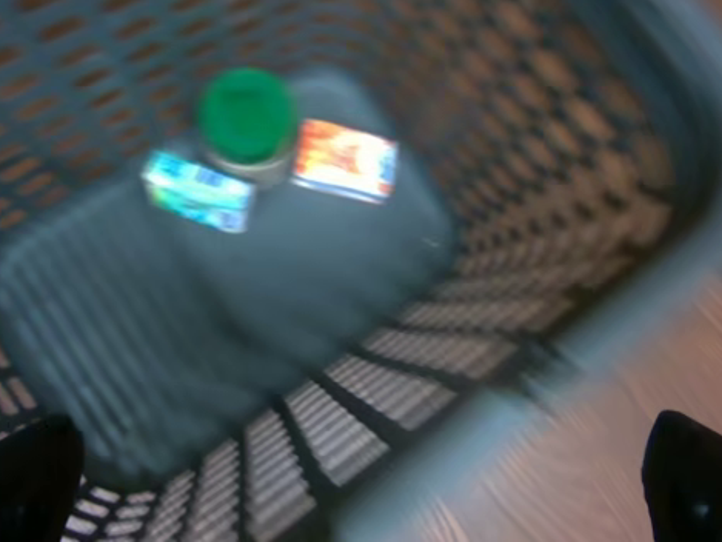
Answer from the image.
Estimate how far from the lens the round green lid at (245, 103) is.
35.4 centimetres from the camera.
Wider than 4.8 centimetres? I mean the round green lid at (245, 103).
yes
